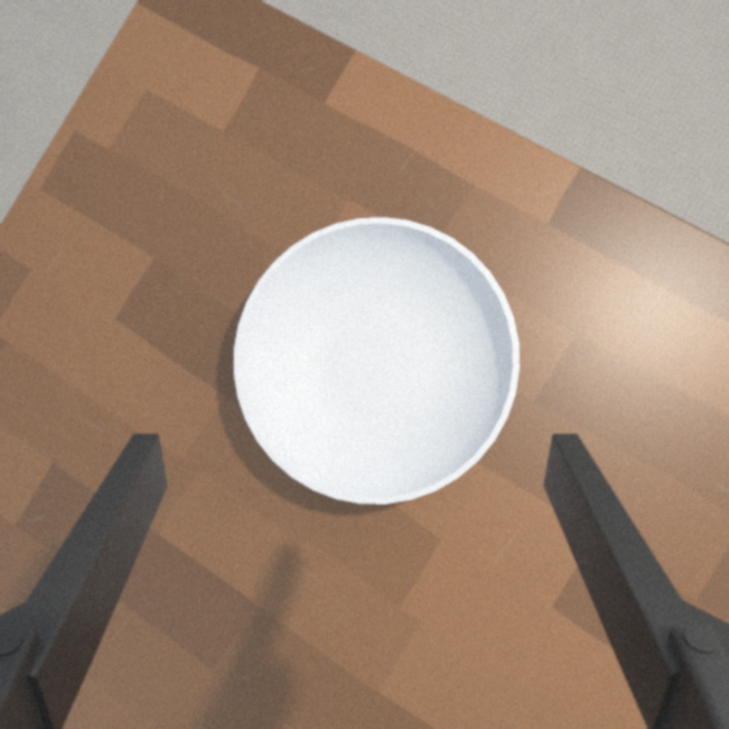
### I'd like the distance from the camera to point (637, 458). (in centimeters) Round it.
36 centimeters

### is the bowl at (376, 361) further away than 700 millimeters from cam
No

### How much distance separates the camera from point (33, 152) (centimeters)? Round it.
129 centimeters

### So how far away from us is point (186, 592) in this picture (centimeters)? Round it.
38 centimeters

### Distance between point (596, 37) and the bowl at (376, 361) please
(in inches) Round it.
42 inches

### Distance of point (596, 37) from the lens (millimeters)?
1153 millimeters

